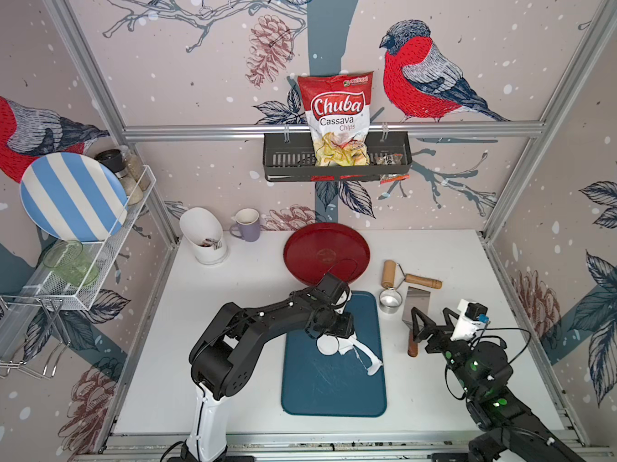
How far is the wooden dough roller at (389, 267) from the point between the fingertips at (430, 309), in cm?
33.4
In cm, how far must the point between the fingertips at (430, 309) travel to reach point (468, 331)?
12.0
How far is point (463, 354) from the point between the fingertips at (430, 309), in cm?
14.0
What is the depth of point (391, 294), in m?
1.05
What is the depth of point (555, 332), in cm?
95.1
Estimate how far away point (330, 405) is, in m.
0.85
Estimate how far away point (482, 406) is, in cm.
61.6
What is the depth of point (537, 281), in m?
1.02
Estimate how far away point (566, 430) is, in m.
0.83
